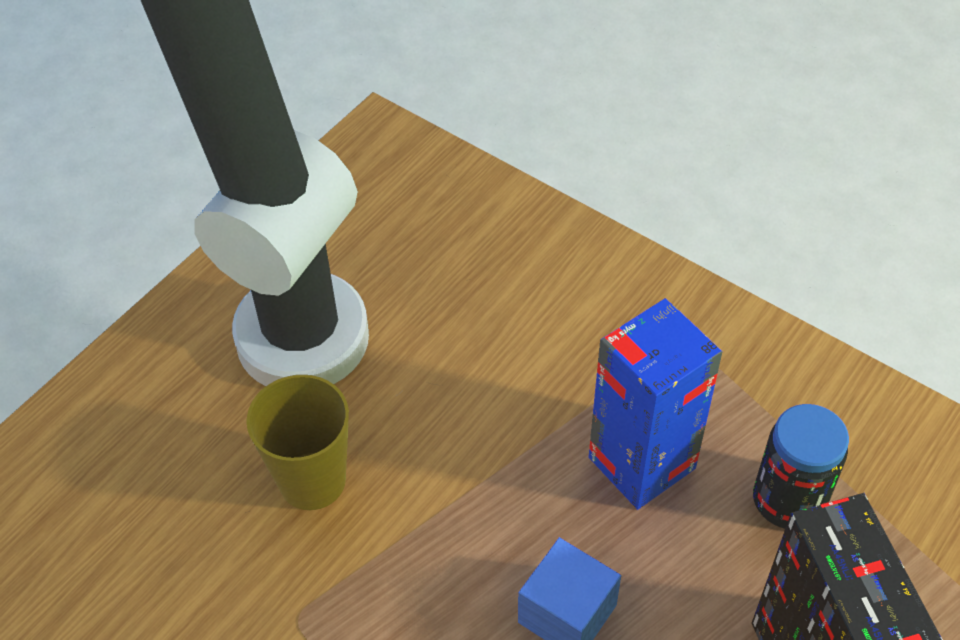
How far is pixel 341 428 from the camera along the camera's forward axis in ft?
3.998

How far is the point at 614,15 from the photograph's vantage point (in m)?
2.654

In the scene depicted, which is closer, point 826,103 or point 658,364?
point 658,364

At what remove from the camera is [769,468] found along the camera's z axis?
1175 millimetres

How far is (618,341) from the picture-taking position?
1.117 m

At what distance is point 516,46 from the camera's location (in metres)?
2.604

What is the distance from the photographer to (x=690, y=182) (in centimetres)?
238.4

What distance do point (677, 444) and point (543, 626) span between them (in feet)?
0.656

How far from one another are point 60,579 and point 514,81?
1569 mm

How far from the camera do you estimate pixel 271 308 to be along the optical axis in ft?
4.142

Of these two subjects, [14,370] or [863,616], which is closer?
[863,616]

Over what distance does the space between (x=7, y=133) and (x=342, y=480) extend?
5.038ft

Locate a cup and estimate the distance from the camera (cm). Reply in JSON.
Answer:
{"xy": [302, 431], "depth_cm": 125.5}

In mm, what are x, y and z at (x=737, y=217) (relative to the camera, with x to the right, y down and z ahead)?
(451, -179, 2333)

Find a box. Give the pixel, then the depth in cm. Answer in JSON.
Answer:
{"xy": [652, 401], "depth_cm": 109.6}

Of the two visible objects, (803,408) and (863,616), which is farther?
(803,408)

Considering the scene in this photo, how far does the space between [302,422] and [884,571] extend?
0.541 m

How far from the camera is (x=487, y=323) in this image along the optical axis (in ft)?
4.507

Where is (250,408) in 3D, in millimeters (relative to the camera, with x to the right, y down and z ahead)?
(-203, 78, 1181)
